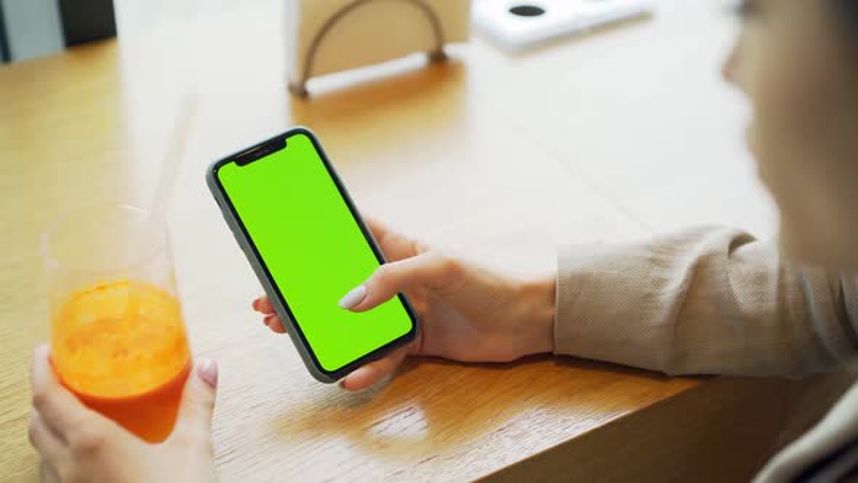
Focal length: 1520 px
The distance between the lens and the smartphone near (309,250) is 84.9 centimeters.
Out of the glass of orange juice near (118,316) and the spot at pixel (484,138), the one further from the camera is the spot at pixel (484,138).
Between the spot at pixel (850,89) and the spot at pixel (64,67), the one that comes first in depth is the spot at pixel (850,89).
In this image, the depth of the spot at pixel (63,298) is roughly 75.3 centimeters.
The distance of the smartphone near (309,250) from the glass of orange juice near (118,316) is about 12.6 centimeters.
